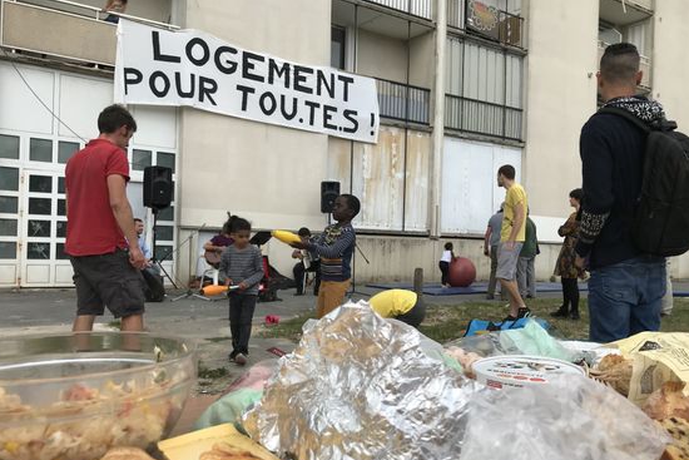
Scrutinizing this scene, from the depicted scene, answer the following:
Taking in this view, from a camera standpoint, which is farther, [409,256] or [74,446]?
[409,256]

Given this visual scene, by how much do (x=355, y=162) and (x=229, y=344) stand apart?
9150mm

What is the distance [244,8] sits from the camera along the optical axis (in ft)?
41.5

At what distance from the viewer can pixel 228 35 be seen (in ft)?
40.6

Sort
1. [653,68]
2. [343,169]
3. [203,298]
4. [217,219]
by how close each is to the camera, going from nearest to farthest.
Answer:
[203,298]
[217,219]
[343,169]
[653,68]

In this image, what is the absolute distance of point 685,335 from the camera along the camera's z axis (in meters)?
1.91

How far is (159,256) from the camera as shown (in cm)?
1183

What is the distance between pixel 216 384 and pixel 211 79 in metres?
8.83

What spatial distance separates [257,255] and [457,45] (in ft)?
42.9

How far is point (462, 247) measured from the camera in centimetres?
1615

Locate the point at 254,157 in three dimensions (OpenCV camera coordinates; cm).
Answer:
(-203, -165, 1277)

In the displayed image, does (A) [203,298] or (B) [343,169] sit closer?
(A) [203,298]

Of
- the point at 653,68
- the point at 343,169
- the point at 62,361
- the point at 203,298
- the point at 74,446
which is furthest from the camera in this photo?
the point at 653,68

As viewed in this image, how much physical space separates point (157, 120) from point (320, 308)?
8320 mm

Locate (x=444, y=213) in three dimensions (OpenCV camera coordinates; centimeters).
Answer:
(287, -47, 1608)

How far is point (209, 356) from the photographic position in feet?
18.1

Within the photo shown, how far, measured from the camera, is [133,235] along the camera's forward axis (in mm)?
3547

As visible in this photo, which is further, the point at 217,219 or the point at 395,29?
the point at 395,29

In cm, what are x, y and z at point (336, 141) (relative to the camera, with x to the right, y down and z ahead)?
(-20, -227, 1431)

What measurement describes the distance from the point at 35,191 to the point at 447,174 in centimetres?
1039

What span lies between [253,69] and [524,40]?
9.45m

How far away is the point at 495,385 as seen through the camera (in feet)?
4.53

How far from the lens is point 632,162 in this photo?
2460mm
